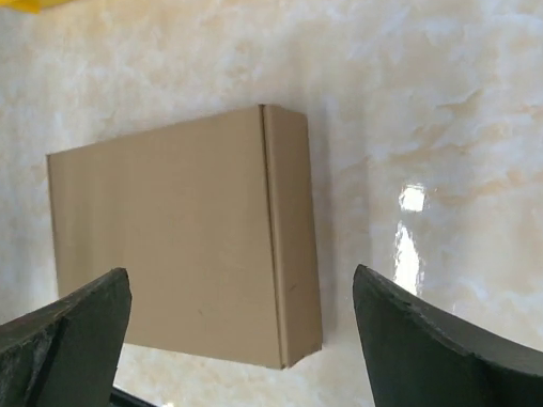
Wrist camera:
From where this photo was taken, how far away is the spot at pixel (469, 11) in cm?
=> 27.8 centimeters
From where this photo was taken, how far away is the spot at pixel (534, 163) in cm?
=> 26.2 centimeters
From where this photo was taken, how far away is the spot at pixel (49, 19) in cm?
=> 50.1 centimeters
